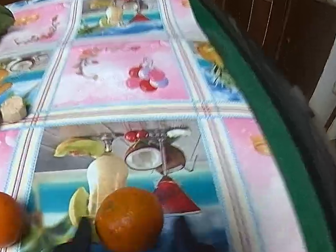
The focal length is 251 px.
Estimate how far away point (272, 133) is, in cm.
18.1
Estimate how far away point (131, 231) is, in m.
0.110
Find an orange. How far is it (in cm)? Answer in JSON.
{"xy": [129, 221], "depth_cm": 11.0}
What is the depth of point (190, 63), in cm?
24.8
